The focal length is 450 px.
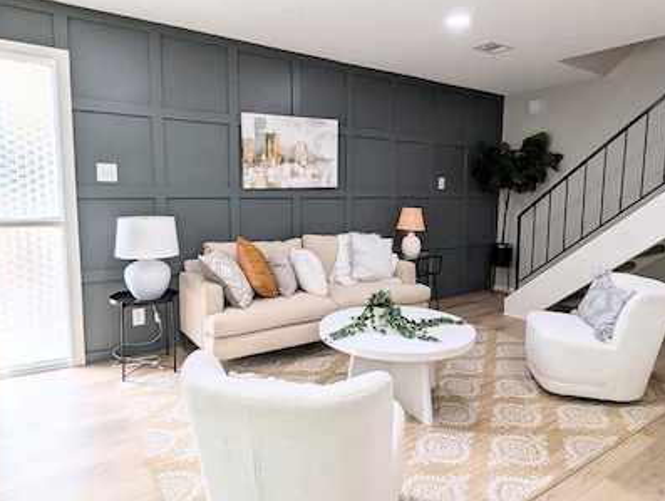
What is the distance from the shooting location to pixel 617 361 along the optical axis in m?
2.68

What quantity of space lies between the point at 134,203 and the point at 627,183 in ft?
16.2

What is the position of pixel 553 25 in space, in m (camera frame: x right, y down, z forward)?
(1.65, -1.68, 3.26)

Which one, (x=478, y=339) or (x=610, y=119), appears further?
(x=610, y=119)

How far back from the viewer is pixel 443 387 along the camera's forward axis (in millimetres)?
3000

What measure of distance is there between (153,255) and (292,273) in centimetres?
110

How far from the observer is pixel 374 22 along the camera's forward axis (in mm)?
3263

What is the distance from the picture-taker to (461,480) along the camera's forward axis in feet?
6.77

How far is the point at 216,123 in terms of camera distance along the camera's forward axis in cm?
373

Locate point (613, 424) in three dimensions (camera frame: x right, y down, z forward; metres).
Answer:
(1.60, 0.98, 2.55)

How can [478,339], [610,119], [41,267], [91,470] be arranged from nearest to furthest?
[91,470] < [41,267] < [478,339] < [610,119]

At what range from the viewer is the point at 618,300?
9.06 ft

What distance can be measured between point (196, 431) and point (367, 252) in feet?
9.86

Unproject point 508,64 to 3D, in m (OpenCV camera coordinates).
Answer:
(1.72, -1.82, 4.29)

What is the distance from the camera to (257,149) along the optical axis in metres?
3.97

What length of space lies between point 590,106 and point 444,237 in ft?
7.18

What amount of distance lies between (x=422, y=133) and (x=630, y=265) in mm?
2497

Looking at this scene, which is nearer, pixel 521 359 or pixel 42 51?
pixel 42 51

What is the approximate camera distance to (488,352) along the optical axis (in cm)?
367

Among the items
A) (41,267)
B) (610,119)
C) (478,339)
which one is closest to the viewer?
(41,267)

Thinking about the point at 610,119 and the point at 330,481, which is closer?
the point at 330,481

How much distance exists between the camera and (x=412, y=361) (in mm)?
2326

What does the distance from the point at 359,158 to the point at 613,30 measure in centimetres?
239
